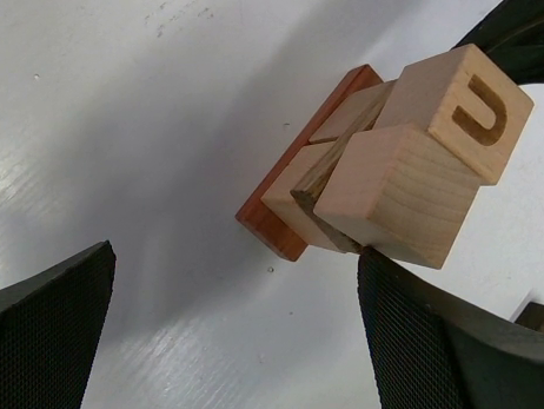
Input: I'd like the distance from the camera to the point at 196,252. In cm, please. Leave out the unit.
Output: 19.1
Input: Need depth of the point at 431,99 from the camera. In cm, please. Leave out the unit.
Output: 13.1
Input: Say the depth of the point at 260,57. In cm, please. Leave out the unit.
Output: 20.0
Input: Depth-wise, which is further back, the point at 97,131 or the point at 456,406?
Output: point at 97,131
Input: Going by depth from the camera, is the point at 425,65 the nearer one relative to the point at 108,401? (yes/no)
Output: Yes.
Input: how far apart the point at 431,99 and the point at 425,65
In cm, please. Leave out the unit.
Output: 2.0
